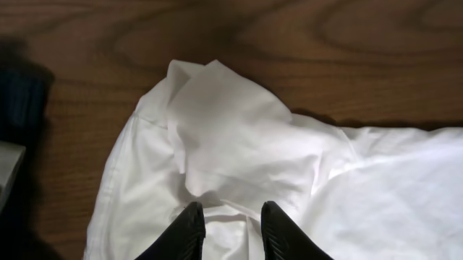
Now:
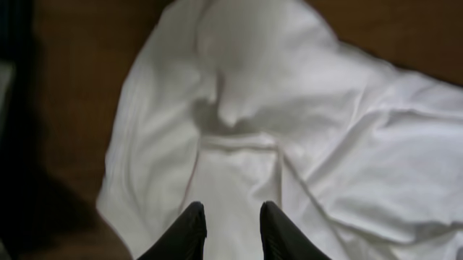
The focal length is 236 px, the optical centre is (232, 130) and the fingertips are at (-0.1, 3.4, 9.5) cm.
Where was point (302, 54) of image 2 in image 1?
[260, 127]
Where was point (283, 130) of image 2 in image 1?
[247, 199]
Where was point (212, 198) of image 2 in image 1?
out of view
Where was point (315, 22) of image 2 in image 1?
[270, 99]
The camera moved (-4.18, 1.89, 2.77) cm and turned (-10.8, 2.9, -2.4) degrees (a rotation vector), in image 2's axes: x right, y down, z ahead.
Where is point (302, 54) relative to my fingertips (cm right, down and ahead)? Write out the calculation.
In image 1: (260, 127)
Lens distortion: small
With the camera's turn undone = (260, 127) rotated by (10.8, -2.9, 2.4) degrees = (249, 83)
Shift in x = 249 - 302 = -53 px
Pixels from centre = 249 - 232 = 17 px
Depth = (focal length * move right - pixels from centre * move ahead) / shift = (236 * (-4.18) - 17 * 2.77) / (-53) = (-986.48 - 47.09) / (-53) = -1033.57 / (-53) = 19.5 cm
Right of the camera = (x - centre x) * depth / focal length = (302 - 232) * 19.5 / 236 = 5.8 cm
Down from the camera = (y - centre y) * depth / focal length = (54 - 130) * 19.5 / 236 = -6.3 cm
Offset = (right, down, depth) - fingertips = (5.8, -6.3, 19.5) - (-0.1, 3.4, 9.5) = (5.9, -9.7, 10.0) cm
Would the fingertips close on that exact spot? no
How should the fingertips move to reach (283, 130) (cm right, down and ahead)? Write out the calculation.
In image 1: (247, 199)
Lens distortion: small
With the camera's turn undone = (247, 199) rotated by (10.8, -2.9, 2.4) degrees = (233, 153)
Shift in x = 233 - 283 = -50 px
Pixels from centre = 233 - 232 = 1 px
Depth = (focal length * move right - pixels from centre * move ahead) / shift = (236 * (-4.18) - 1 * 2.77) / (-50) = (-986.48 - 2.77) / (-50) = -989.25 / (-50) = 19.8 cm
Right of the camera = (x - centre x) * depth / focal length = (283 - 232) * 19.8 / 236 = 4.3 cm
Down from the camera = (y - centre y) * depth / focal length = (130 - 130) * 19.8 / 236 = 0.0 cm
Offset = (right, down, depth) - fingertips = (4.3, 0.0, 19.8) - (-0.1, 3.4, 9.5) = (4.4, -3.4, 10.3) cm
Would the fingertips close on that exact spot? no
